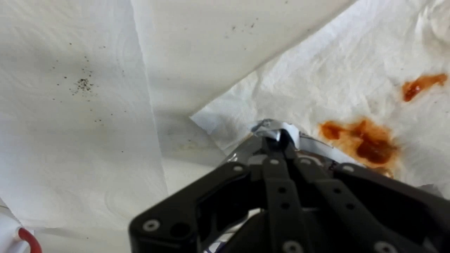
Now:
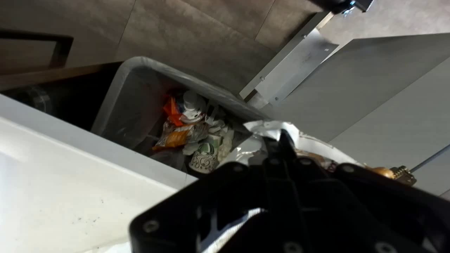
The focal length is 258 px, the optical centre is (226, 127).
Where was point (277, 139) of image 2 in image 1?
moved
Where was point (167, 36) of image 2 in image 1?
out of view
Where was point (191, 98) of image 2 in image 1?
out of view
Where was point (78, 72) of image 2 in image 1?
out of view
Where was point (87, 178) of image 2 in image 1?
out of view
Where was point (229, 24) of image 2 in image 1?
out of view
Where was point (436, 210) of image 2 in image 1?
on the gripper
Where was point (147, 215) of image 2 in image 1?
on the gripper
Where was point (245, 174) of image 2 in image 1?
on the gripper
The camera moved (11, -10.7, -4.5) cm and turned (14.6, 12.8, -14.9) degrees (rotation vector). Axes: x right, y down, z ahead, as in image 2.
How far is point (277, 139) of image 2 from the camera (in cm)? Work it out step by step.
Same point in image 1: it moved, so can't triangulate
Estimated depth ≈ 16.3 cm
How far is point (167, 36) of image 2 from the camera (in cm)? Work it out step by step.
Same point in image 1: out of view, so can't triangulate
Estimated depth ≈ 100.4 cm
